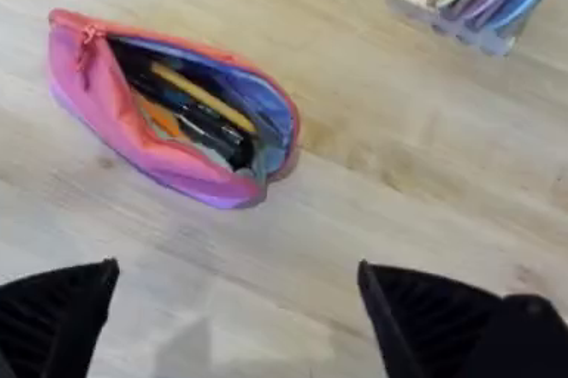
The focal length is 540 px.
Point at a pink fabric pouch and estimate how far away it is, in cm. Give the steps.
Location: (93, 90)
Edge pixels: (49, 53), (292, 160)
Span in the image = √((292 − 49)² + (160 − 53)²) = 266 px
Real span ≈ 21.8 cm
Distance from the camera = focal length × real span ÷ span in the image = 540 × 21.8 ÷ 266 = 44.3 cm
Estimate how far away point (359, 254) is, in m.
0.470
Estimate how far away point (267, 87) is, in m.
0.410
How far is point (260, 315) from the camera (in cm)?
45.4
